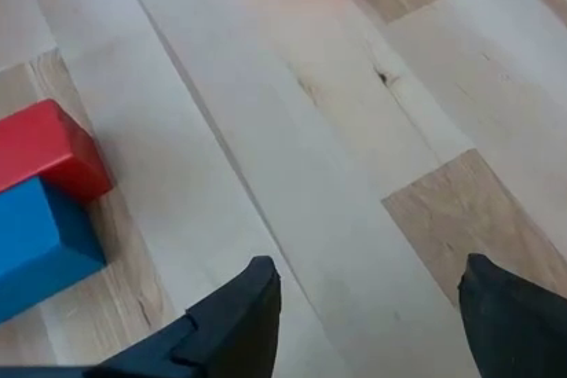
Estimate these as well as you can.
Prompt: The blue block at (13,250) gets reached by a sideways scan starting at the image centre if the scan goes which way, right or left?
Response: left

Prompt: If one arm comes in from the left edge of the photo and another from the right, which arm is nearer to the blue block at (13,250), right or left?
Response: left

